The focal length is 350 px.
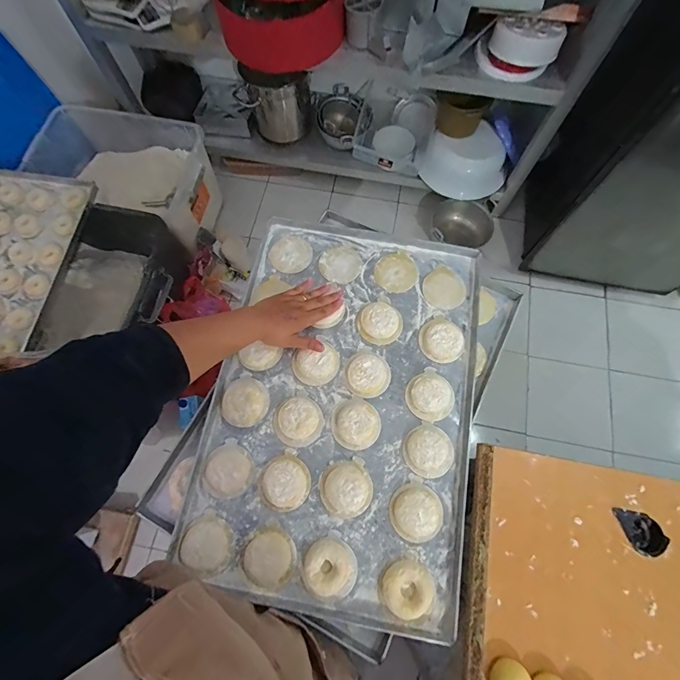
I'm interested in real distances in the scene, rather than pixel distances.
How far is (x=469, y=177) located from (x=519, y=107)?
0.26m

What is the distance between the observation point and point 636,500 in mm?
521

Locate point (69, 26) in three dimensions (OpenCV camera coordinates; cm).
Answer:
(-78.8, -91.3, 103.1)

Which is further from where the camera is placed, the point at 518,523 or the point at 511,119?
the point at 511,119

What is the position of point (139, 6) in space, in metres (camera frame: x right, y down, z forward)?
(-0.601, -0.999, 1.061)

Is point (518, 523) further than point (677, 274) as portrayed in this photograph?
No

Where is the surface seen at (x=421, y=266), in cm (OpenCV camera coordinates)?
(14.8, -13.4, 64.3)

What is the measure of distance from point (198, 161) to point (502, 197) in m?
1.13

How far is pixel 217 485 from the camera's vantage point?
1.685 feet

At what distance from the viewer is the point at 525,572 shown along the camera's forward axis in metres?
0.49

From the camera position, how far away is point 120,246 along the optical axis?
1239mm

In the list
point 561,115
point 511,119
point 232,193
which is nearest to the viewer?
point 561,115

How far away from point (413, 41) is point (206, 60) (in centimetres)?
79.7

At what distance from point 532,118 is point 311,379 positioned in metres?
1.27

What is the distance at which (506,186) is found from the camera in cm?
136.4

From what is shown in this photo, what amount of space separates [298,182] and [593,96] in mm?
1127

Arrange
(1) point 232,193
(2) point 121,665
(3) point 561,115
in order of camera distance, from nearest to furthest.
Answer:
(2) point 121,665 → (3) point 561,115 → (1) point 232,193

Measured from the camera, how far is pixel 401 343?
60.3 centimetres

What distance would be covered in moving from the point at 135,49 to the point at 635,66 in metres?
1.63

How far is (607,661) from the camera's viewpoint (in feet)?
1.51

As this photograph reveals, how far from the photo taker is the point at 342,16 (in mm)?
1003

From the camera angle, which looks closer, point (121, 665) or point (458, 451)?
point (121, 665)

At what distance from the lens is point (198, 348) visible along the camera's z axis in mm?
438
